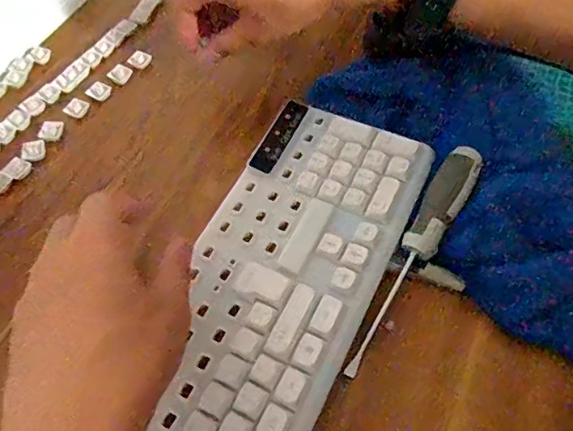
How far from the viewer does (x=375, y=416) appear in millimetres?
300

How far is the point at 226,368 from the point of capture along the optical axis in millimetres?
300

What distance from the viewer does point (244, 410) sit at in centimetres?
28.6

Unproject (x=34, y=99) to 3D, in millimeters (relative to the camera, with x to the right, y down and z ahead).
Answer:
(-232, -107, 440)

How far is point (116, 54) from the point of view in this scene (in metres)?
0.475

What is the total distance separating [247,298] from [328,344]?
0.061 meters

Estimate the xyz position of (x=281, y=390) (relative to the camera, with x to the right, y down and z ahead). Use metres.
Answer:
(-0.003, 0.105, 0.289)

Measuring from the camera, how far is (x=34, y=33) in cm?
48.4

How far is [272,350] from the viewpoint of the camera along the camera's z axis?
0.302m

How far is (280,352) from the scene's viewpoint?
0.986ft

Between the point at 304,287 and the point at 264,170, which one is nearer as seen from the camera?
the point at 304,287

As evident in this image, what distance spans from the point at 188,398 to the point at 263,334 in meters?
0.059

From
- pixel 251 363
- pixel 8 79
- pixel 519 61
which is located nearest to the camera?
pixel 251 363

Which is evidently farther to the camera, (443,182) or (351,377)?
(443,182)

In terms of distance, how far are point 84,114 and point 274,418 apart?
31.0cm

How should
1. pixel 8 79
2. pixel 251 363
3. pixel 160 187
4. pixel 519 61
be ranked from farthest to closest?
pixel 8 79, pixel 160 187, pixel 519 61, pixel 251 363

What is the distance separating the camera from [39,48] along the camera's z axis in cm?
47.6

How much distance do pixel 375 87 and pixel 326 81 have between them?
40mm

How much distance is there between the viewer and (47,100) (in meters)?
0.442

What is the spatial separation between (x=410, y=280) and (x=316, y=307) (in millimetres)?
72

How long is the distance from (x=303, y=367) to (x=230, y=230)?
0.367 feet

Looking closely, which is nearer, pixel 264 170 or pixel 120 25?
pixel 264 170

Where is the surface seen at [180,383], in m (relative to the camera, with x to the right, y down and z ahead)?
(-0.065, 0.104, 0.296)
